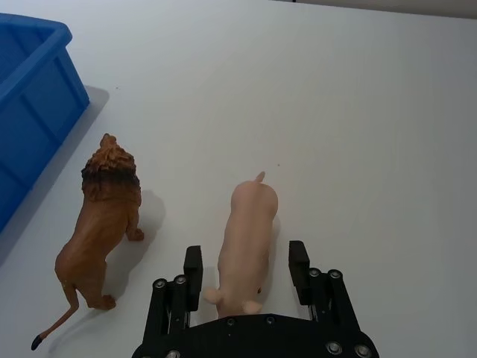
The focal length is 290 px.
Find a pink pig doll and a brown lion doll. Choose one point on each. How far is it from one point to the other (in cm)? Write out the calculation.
Pink pig doll: pixel (247, 232), depth: about 17.0 cm
Brown lion doll: pixel (105, 216), depth: about 16.2 cm
Gap in the image plane: about 8.0 cm
Depth gap = 17.0 - 16.2 = 0.8 cm
Straight-line distance = sqrt(gap in the image plane^2 + depth gap^2) = sqrt(8.0^2 + 0.8^2) = 8.0 cm
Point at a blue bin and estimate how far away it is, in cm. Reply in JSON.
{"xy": [30, 98], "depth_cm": 21.0}
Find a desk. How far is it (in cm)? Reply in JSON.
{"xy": [373, 112], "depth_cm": 29.0}
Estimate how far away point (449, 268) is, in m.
0.201
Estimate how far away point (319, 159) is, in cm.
25.4
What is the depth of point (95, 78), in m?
0.307
